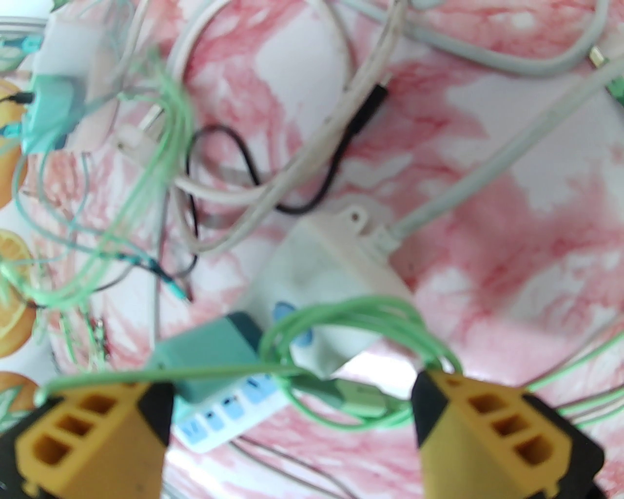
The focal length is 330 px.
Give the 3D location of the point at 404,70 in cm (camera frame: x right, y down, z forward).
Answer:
(4.5, -6.6, 11.2)

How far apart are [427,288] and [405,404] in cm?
4.7

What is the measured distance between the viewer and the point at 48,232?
1.206ft

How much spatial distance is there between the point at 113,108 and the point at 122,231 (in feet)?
0.33

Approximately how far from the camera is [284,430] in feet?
0.58

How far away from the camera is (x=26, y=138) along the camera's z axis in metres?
0.19

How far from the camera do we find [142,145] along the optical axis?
15.0 centimetres

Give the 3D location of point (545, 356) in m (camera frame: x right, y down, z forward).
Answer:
(0.107, 0.051, 0.095)

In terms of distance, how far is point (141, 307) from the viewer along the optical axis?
23.7cm

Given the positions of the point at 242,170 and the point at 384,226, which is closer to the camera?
the point at 384,226

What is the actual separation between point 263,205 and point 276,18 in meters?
0.10

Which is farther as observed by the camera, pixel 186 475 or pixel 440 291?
pixel 186 475

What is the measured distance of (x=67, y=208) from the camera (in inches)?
12.09

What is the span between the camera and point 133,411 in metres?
0.07

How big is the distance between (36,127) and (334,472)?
325mm

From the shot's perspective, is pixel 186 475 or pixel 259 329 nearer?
pixel 259 329

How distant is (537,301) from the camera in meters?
0.10
